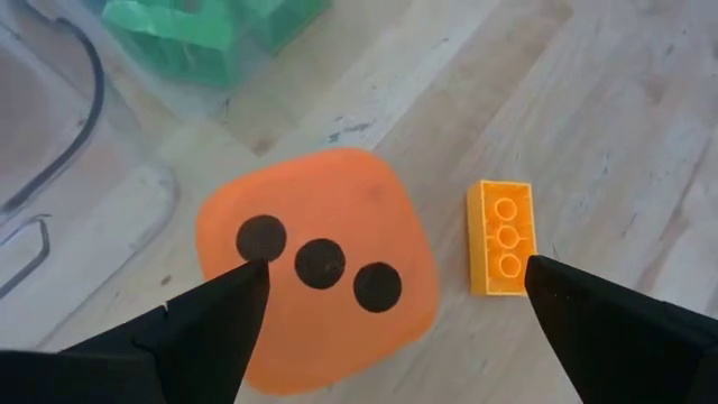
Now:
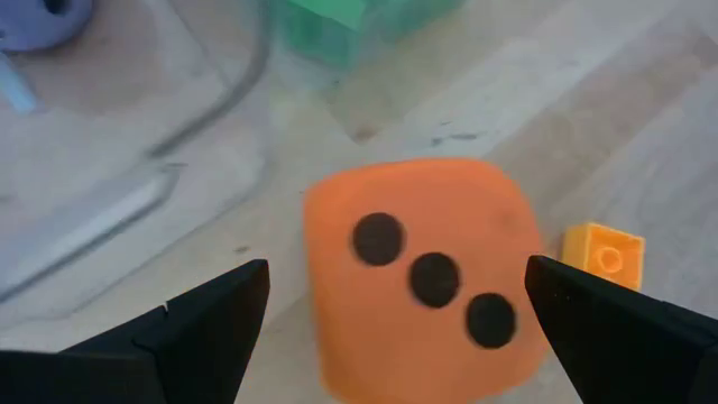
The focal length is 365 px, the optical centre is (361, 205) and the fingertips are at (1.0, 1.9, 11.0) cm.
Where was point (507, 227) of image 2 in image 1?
[377, 200]
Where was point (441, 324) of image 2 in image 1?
[333, 301]
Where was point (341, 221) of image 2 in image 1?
[225, 231]
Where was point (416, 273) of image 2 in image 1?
[302, 262]
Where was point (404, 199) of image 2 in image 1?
[280, 198]
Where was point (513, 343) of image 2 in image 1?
[402, 302]
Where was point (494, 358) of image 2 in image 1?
[387, 319]
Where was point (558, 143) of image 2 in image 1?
[445, 114]
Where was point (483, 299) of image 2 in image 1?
[368, 271]
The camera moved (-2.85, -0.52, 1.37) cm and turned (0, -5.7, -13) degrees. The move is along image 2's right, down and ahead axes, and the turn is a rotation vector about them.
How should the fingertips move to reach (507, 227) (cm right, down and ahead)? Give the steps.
Same point in image 1: (377, 200)
Lens distortion: small
Corrected for the turn = (377, 200) rotated by (0, 5.7, 13) degrees = (414, 208)
Parallax in x = 414 - 507 = -93 px
Pixels from centre = 414 - 361 = 53 px
Depth = (focal length * move right - pixels from centre * move ahead) / parallax = (365 * (-2.85) - 53 * 1.37) / (-93) = (-1040.25 - 72.61) / (-93) = -1112.86 / (-93) = 12.0 cm
Right of the camera = (x - centre x) * depth / focal length = (507 - 361) * 12.0 / 365 = 4.8 cm
Down from the camera = (y - centre y) * depth / focal length = (227 - 205) * 12.0 / 365 = 0.7 cm
Offset = (right, down, depth) - fingertips = (4.8, 0.7, 12.0) - (1.0, 1.9, 11.0) = (3.8, -1.2, 1.0) cm
Between the fingers? maybe
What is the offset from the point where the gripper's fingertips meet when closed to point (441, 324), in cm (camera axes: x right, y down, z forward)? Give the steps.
Same point in image 1: (333, 301)
Lens distortion: small
Corrected for the turn = (333, 301) rotated by (0, 5.7, 13) degrees = (348, 296)
Parallax in x = 348 - 441 = -93 px
Pixels from centre = 348 - 361 = -13 px
Depth = (focal length * move right - pixels from centre * move ahead) / parallax = (365 * (-2.85) - (-13) * 1.37) / (-93) = (-1040.25 - (-17.81)) / (-93) = -1022.44 / (-93) = 11.0 cm
Right of the camera = (x - centre x) * depth / focal length = (441 - 361) * 11.0 / 365 = 2.4 cm
Down from the camera = (y - centre y) * depth / focal length = (324 - 205) * 11.0 / 365 = 3.6 cm
Offset = (right, down, depth) - fingertips = (2.4, 3.6, 11.0) - (1.0, 1.9, 11.0) = (1.4, 1.7, 0.0) cm
Between the fingers? maybe
